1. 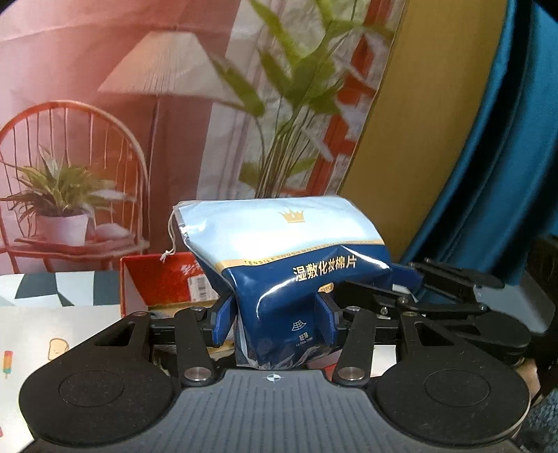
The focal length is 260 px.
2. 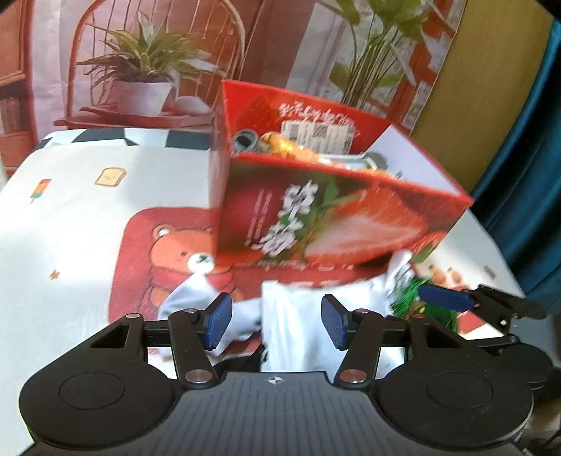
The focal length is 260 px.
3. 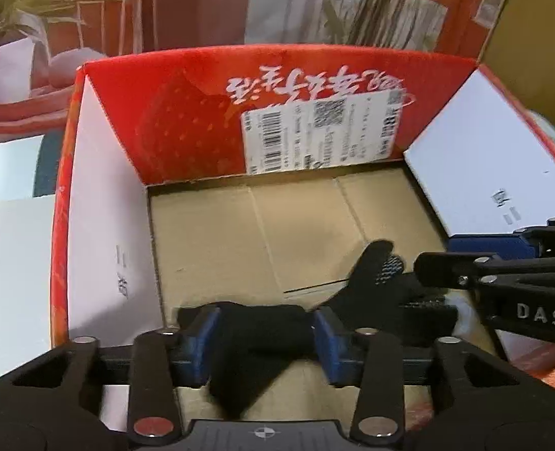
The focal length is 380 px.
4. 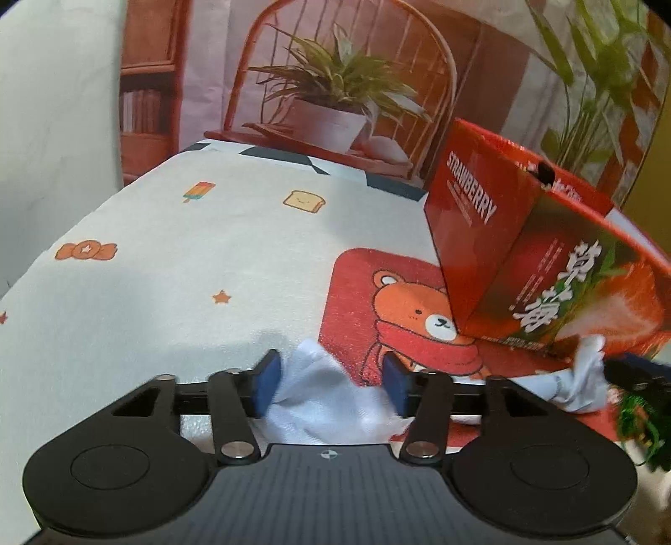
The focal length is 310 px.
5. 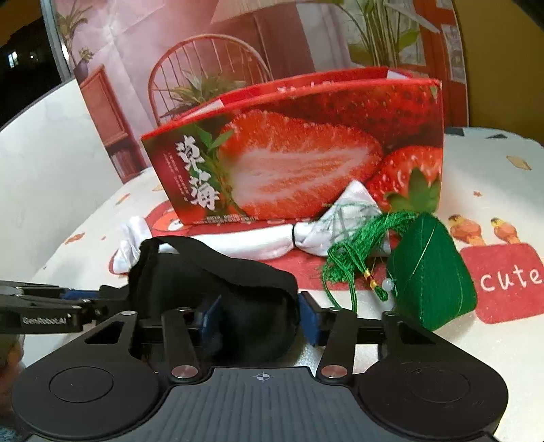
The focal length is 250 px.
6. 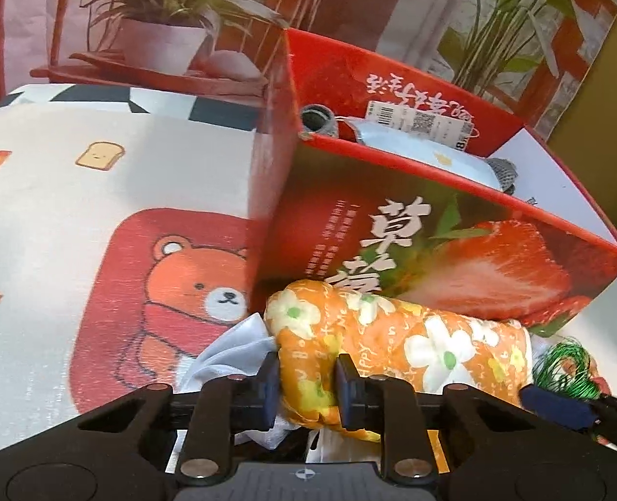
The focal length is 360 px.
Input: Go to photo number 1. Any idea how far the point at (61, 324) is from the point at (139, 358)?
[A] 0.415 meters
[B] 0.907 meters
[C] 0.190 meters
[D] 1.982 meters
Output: A
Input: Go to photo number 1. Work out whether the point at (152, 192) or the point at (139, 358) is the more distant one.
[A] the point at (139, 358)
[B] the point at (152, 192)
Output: B
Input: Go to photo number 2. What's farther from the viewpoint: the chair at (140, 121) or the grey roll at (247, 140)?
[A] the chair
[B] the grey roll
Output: A
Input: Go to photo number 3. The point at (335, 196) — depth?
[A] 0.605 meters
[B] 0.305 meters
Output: B
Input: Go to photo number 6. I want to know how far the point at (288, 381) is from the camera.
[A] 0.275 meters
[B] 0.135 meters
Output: B
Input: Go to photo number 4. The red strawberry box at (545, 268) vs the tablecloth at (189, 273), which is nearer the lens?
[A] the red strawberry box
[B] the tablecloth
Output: A
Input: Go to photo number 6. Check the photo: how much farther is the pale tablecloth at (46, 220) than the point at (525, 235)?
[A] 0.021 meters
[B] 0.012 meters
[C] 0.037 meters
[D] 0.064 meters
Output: C
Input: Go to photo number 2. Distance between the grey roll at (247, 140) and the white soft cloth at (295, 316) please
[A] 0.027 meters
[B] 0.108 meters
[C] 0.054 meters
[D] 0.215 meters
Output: D
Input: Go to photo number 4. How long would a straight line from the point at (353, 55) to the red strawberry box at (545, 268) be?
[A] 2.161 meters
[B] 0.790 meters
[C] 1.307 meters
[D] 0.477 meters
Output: D
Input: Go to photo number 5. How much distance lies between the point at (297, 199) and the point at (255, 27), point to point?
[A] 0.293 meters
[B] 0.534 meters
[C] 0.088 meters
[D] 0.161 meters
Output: B
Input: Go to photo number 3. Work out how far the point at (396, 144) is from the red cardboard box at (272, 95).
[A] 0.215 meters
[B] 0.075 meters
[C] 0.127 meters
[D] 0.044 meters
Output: C
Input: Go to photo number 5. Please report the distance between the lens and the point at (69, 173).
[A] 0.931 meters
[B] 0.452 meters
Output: A
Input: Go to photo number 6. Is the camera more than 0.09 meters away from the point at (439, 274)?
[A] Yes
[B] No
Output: A
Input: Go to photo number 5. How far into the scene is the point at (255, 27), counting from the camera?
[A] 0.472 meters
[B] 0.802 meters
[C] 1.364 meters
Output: A
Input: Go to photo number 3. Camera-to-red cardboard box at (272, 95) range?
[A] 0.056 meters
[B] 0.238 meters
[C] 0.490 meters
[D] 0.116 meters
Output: B
